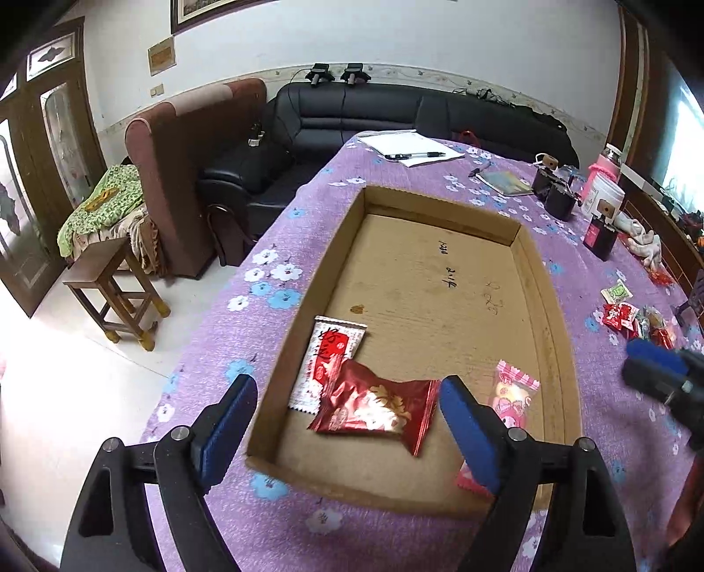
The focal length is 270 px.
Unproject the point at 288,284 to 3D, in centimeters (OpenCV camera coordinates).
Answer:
(-5.2, -1.6, 23.2)

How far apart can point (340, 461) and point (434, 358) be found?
100mm

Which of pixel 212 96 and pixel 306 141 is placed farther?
pixel 306 141

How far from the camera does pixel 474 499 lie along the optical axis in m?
0.12

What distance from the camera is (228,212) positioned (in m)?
1.12

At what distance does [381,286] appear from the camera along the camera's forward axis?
0.786 feet

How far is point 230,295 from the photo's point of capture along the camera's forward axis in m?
0.23

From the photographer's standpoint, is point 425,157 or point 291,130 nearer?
point 425,157

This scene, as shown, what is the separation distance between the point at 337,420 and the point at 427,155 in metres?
0.53

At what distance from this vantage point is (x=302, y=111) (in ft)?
3.90

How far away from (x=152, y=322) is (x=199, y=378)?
1.29 metres

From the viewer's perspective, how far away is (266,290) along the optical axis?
227mm

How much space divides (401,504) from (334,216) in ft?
0.94

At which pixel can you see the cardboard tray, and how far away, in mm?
(307, 303), 187 mm

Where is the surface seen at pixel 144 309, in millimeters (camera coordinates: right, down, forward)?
(-953, 31, 1008)

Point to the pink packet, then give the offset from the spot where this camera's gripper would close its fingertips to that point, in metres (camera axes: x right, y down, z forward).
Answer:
[512,398], offset (0.113, 0.030, 0.021)

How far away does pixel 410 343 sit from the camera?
201mm

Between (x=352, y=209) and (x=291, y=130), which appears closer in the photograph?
(x=352, y=209)

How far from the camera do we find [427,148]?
51.4cm

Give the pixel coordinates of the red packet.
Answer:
[374, 406]
